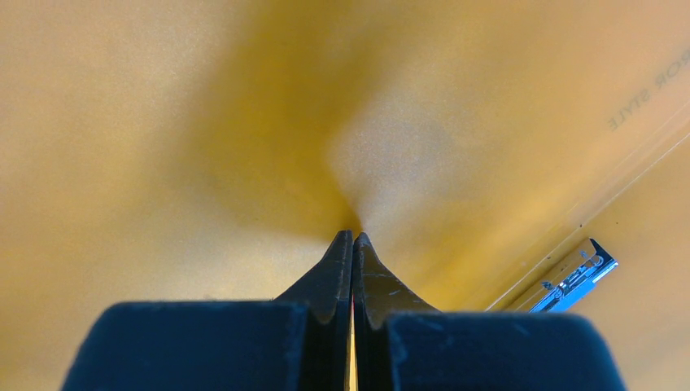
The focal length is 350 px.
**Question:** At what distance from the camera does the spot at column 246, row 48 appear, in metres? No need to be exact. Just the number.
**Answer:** 0.11

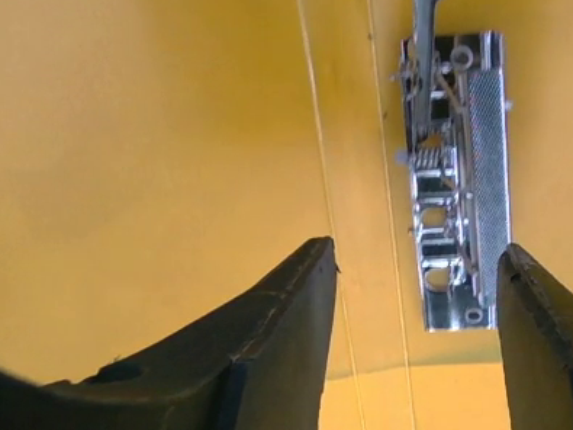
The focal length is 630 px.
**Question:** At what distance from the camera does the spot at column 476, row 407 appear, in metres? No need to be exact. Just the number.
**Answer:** 0.23

